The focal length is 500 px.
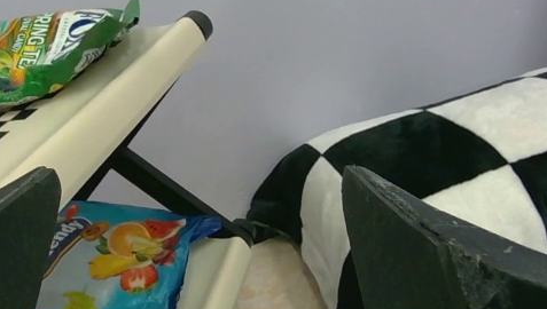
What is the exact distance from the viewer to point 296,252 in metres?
0.753

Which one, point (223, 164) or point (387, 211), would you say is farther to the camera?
point (223, 164)

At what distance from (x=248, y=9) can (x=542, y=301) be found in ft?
2.066

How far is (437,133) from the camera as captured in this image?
618mm

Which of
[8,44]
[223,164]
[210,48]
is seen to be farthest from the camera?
[223,164]

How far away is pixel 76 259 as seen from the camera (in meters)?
0.399

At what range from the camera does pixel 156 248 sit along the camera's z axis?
1.335 feet

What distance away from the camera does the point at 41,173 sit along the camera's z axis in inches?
5.13

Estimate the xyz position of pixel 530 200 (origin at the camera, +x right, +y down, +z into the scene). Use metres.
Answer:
(0.254, 0.045, 0.543)

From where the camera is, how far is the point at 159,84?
0.949 feet

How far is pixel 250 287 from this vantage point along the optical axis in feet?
2.322

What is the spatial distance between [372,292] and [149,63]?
0.203 metres

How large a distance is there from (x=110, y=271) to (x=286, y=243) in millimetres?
416

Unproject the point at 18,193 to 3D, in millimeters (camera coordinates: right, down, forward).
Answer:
(-61, 10, 113)

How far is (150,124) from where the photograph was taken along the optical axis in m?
0.663

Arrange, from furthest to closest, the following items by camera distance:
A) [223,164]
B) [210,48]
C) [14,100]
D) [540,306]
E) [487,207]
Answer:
[223,164], [210,48], [487,207], [14,100], [540,306]

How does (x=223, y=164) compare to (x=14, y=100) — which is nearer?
(x=14, y=100)

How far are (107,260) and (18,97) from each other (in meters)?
0.184

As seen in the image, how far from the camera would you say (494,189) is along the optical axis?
544 millimetres

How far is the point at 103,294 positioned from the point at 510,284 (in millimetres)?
340

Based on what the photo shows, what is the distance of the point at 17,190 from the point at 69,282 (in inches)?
11.56

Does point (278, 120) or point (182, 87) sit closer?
point (182, 87)

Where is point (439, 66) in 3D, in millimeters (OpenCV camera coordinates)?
(269, -146, 852)
